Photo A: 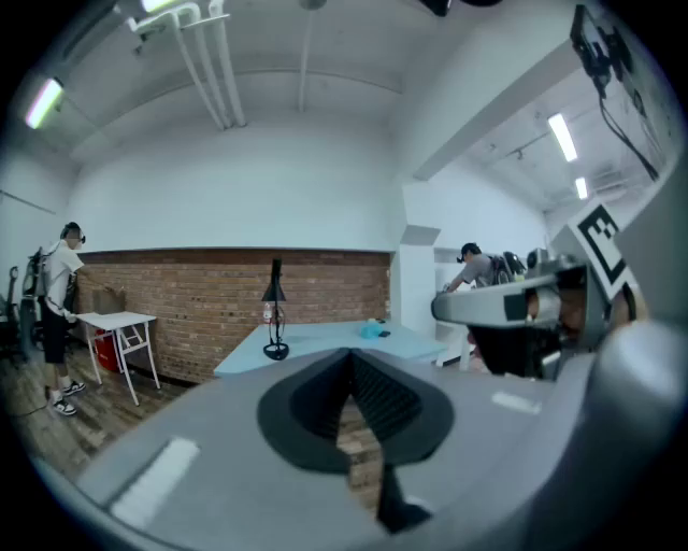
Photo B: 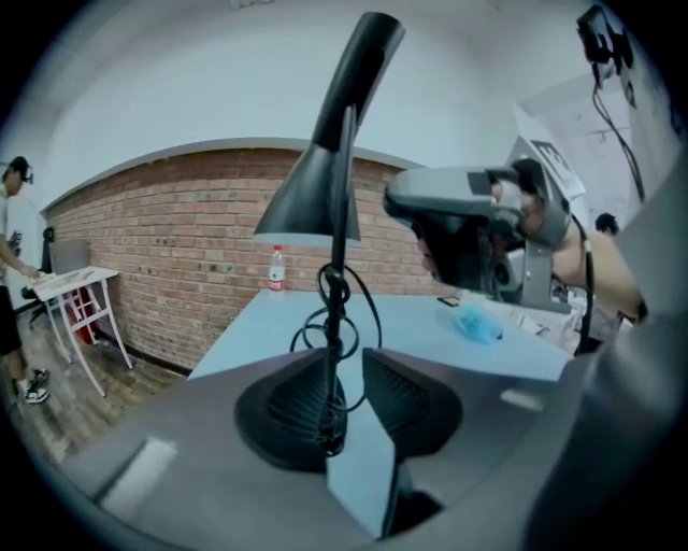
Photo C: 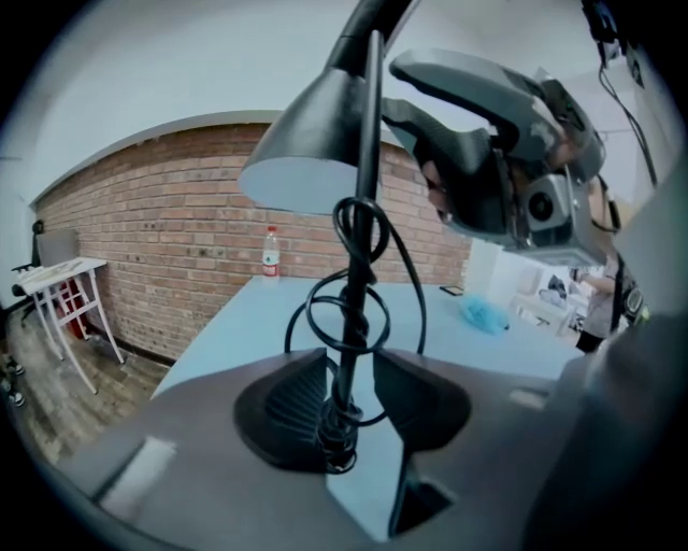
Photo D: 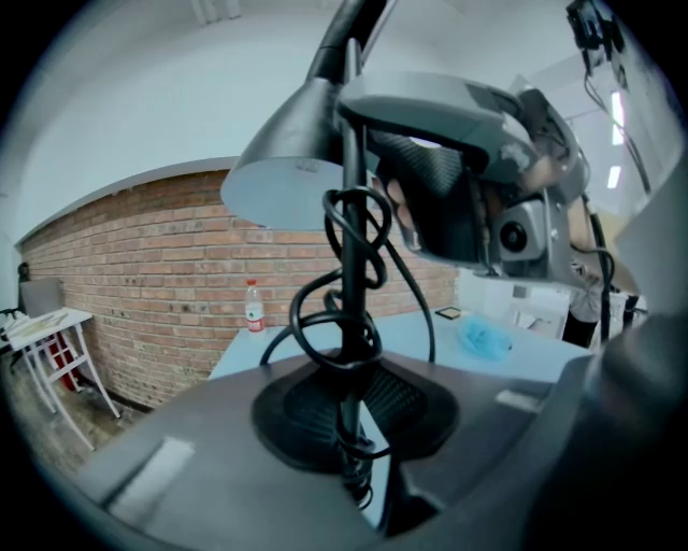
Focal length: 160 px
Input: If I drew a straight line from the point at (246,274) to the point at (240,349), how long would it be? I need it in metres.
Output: 0.3 m
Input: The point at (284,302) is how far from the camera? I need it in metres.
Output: 0.7 m
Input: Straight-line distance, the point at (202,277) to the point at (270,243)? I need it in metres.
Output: 0.3 m
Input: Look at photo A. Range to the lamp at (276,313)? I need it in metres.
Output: 0.8 m
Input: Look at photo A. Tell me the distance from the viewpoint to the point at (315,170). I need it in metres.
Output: 1.4 m
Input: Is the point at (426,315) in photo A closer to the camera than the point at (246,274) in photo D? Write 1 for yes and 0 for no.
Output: 0
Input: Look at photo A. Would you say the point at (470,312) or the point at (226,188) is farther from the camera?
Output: The point at (226,188)
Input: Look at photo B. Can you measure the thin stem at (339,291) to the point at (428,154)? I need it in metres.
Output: 0.8 m
